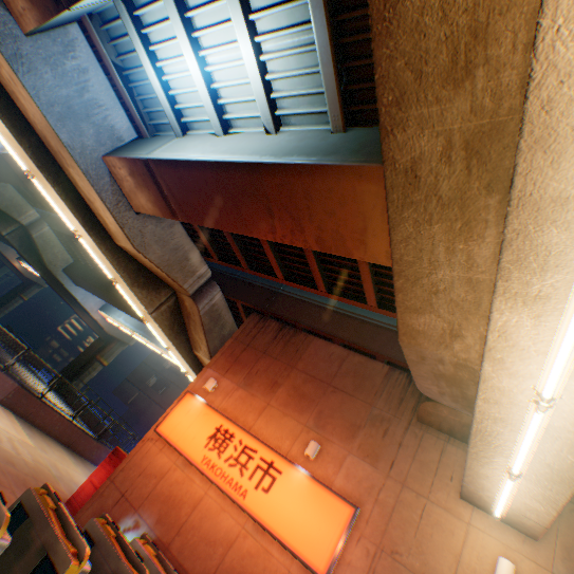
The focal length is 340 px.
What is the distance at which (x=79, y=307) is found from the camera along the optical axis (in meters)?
33.6

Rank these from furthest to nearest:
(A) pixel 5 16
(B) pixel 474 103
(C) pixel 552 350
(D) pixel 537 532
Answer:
1. (A) pixel 5 16
2. (D) pixel 537 532
3. (C) pixel 552 350
4. (B) pixel 474 103

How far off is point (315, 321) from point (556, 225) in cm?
1079

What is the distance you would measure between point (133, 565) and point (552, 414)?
8077 mm

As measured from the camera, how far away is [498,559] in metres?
7.26

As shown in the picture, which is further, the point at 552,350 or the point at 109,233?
the point at 109,233

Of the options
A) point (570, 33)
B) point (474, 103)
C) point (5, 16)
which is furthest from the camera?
point (5, 16)

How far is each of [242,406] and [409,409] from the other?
5292mm

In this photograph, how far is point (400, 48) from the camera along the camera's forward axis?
10.5ft

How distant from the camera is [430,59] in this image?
3.14m

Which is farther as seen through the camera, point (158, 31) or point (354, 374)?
point (354, 374)

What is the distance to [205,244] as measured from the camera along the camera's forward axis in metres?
13.7

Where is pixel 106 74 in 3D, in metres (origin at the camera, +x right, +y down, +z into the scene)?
(-5.67, -6.67, 10.09)

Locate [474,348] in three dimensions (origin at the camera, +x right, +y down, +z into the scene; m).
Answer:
(2.99, 0.96, 5.55)

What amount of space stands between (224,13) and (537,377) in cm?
830

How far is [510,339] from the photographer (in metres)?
4.17

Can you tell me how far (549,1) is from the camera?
2067 millimetres

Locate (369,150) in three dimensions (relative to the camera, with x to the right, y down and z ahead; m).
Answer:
(1.40, -2.33, 5.65)

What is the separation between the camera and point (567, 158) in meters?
2.59

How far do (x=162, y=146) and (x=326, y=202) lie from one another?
5.81 metres

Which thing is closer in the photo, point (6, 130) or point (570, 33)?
point (570, 33)

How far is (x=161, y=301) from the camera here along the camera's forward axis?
15.1 m

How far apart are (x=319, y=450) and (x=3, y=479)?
839 centimetres
